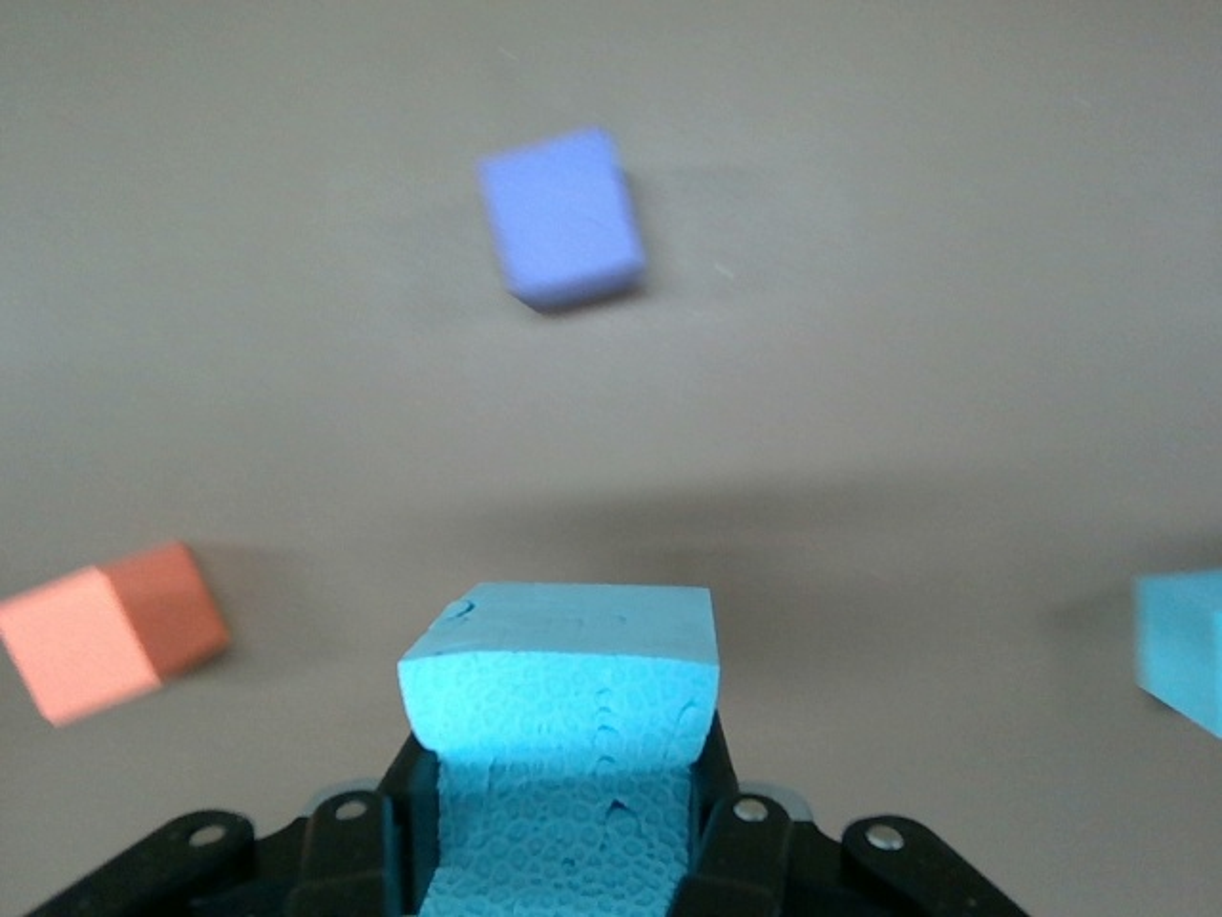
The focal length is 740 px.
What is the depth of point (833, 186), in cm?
36.7
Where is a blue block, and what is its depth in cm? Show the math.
Location: (558, 201)
Edges: (495, 239), (629, 204)
Span in the image = sqrt((629 - 495)^2 + (239 - 204)^2) = 138 px
Real span ≈ 5.9 cm
Distance from the camera = focal length * real span / span in the image = 740 * 5.9 / 138 = 31.6 cm
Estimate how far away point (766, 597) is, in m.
0.397
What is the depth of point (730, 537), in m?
0.393
